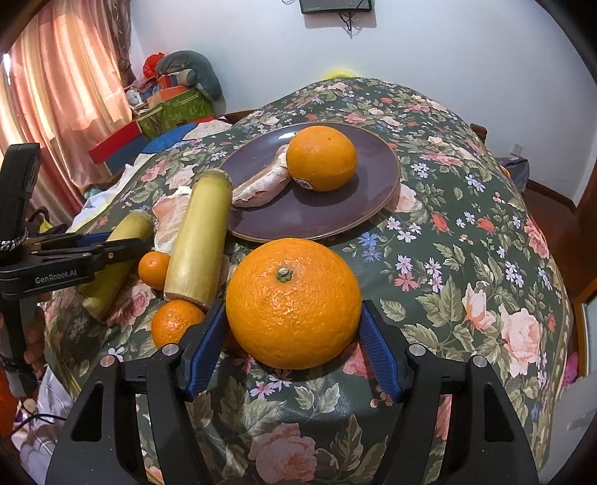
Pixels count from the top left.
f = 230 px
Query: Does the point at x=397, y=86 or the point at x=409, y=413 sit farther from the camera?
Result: point at x=397, y=86
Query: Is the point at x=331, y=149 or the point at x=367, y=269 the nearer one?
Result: point at x=367, y=269
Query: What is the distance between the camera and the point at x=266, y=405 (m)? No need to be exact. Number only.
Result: 0.10
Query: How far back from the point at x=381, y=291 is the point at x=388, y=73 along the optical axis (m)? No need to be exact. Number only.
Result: 0.83
